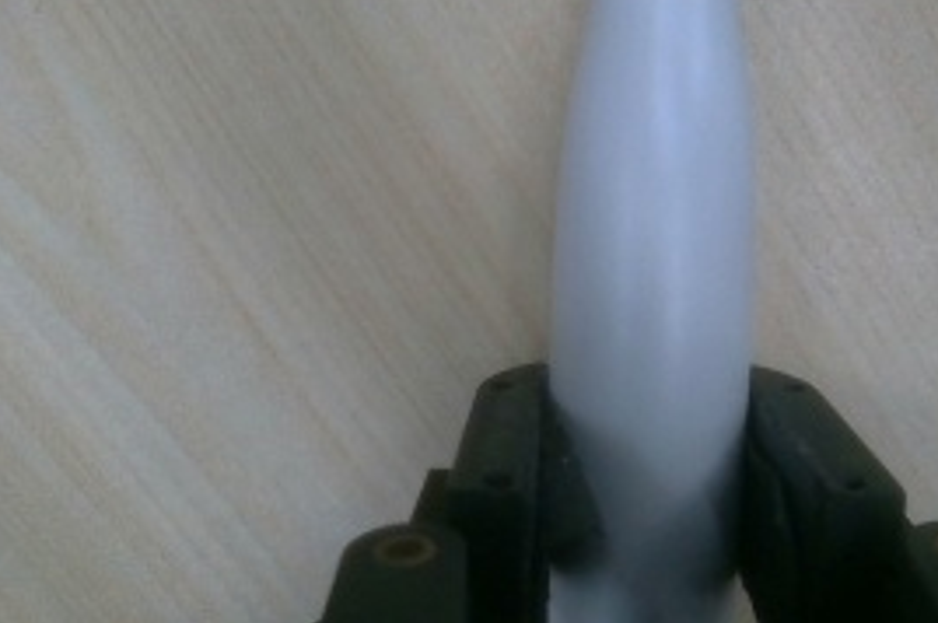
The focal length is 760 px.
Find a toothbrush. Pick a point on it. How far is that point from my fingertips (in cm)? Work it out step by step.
Where the fingertips would meet: pixel (629, 418), depth ≈ 11.2 cm
Toothbrush: pixel (649, 334), depth ≈ 8.4 cm
Ahead = object depth − fingertip depth = 8.4 − 11.2 = -2.8 cm
Right of the fingertips ≈ 0.0 cm
Down from the fingertips ≈ -1.1 cm
Straight-line distance = √(ahead² + right² + down²) = √((-2.8)² + 0.0² + (-1.1)²) = 3.0 cm
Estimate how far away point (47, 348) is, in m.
0.115
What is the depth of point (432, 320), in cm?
11.3
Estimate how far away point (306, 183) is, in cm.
10.9
